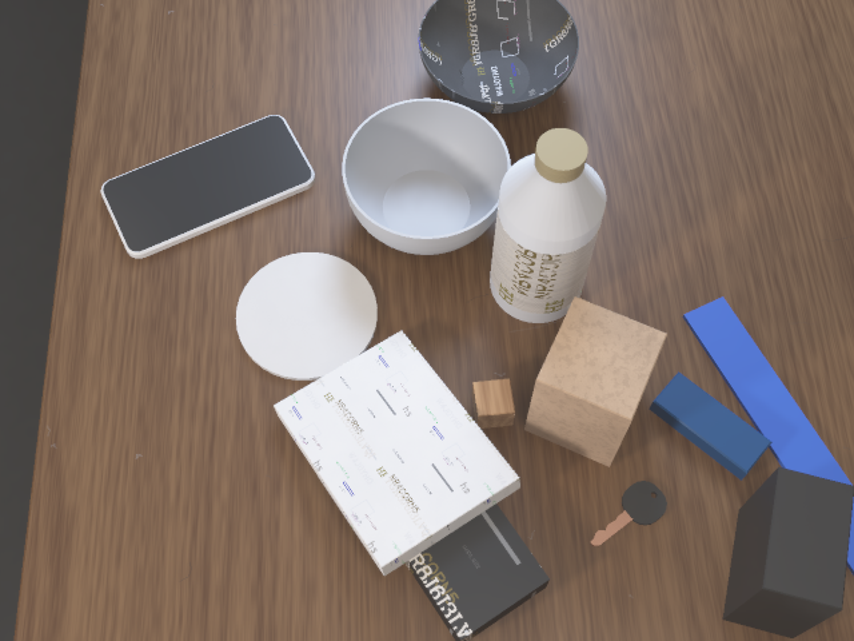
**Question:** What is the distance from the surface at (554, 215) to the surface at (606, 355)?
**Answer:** About 90 millimeters.

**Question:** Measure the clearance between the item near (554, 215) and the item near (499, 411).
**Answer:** About 55 millimeters.

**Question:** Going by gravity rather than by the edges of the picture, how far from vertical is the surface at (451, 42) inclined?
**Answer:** About 46 deg.

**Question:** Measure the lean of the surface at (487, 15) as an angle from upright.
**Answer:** About 41 deg.

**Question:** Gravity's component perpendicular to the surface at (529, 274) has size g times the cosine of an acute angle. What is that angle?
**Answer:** About 90 deg.

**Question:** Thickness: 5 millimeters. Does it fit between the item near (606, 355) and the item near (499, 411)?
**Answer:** Yes.

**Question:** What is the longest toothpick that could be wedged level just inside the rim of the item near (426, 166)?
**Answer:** About 112 millimeters.

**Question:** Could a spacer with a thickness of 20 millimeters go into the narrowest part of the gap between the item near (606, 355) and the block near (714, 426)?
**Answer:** No.

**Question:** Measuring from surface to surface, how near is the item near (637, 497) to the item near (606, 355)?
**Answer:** About 18 millimeters.

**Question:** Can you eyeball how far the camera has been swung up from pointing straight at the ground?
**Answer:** About 26 deg.

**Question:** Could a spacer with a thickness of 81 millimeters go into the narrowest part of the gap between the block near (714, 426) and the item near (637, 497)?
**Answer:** No.

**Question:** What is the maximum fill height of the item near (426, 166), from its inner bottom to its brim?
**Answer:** About 51 millimeters.

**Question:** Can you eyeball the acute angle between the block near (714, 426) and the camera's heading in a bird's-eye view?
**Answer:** About 48 deg.

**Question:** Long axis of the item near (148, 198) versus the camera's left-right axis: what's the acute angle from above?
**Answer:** About 27 deg.

